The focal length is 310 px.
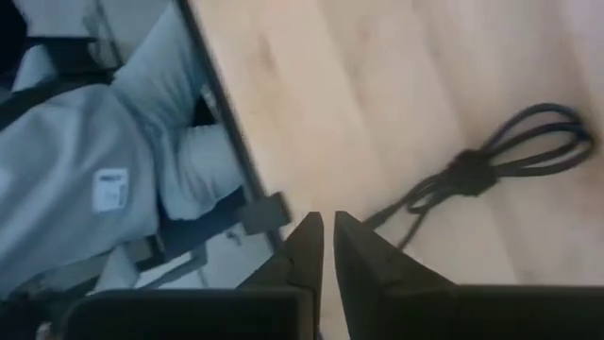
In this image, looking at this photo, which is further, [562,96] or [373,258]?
[562,96]

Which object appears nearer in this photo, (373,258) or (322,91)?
(373,258)

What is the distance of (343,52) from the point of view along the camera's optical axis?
6.97 inches

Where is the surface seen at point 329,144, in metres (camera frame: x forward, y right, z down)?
(0.199, 0.020, -0.018)

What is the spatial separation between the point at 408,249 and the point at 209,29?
220 mm

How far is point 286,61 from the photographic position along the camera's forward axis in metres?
0.20

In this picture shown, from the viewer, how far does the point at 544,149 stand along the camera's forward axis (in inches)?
5.08

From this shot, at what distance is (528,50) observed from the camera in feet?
0.41

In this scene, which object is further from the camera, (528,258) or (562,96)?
(528,258)

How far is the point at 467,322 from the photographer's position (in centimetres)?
3.7

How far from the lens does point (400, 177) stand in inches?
6.86

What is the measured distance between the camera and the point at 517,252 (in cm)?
14.6

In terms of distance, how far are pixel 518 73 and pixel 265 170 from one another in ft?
0.56

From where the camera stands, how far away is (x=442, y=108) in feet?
0.50

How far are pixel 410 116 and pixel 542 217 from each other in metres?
0.08

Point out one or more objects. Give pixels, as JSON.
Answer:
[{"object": "coiled USB cable", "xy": [491, 165]}]

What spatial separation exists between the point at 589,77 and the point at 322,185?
0.14 m

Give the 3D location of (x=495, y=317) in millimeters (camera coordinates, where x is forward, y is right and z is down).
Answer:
(35, 23, 17)
